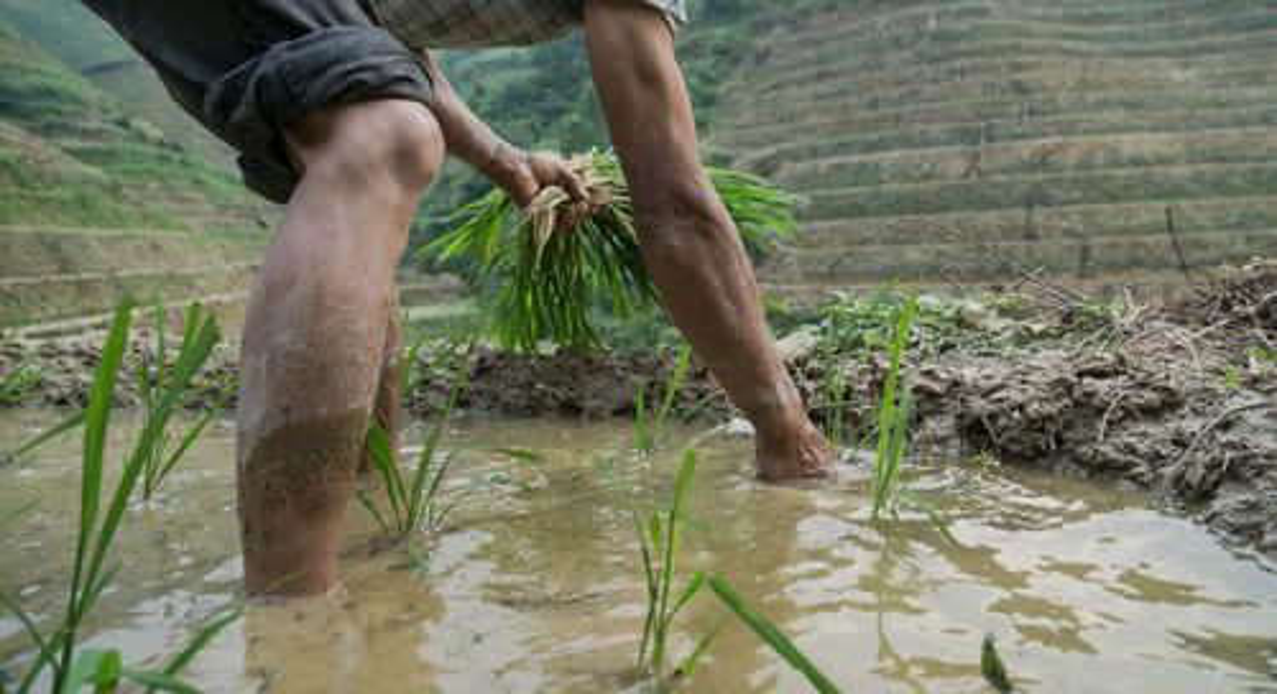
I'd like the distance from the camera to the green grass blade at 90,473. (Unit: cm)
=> about 54 cm
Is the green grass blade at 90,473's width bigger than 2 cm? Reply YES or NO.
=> NO
